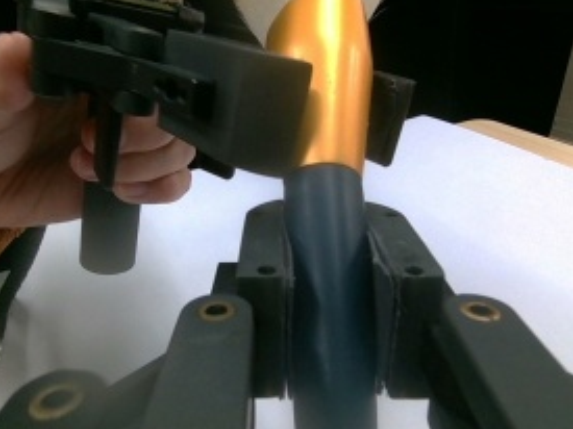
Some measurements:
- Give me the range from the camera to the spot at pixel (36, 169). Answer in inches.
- 7.5 inches
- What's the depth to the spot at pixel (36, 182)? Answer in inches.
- 7.6 inches
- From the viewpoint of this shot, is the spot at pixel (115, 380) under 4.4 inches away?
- no
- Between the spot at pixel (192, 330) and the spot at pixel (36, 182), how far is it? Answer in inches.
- 6.5 inches
